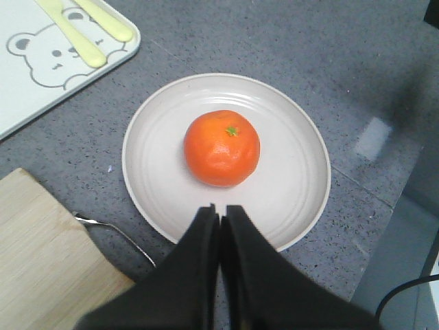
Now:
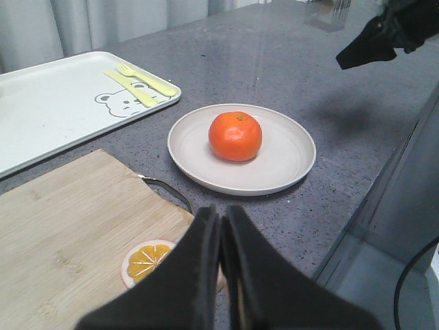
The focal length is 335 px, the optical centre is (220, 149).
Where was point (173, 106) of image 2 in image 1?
[130, 62]
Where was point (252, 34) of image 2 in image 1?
out of view
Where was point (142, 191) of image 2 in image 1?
[86, 257]
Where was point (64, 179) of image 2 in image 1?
out of view
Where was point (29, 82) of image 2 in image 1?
out of view
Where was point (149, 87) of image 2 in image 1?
[91, 20]
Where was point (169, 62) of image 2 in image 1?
out of view
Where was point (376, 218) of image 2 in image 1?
hidden
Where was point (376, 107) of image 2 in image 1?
[406, 67]
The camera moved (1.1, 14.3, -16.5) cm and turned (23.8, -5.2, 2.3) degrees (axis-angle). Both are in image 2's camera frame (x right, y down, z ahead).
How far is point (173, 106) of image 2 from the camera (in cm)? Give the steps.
Same point in image 1: (130, 62)
Lens distortion: small
Corrected for the turn = (130, 62) rotated by (-23.8, 5.2, -2.3) degrees = (163, 207)
Shift in y = 207 − 106 = 101 px
Pixels from centre = 207 − 149 = 58 px
Depth = (focal length × move down − pixels from centre × move ahead) ÷ shift = (335 × 14.3 − 58 × (-16.5)) ÷ 101 = (4790.5 − (-957)) ÷ 101 = 5747.5 ÷ 101 = 56.9 cm
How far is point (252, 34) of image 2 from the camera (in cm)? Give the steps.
Same point in image 1: out of view, so can't triangulate
Depth ≈ 90.9 cm
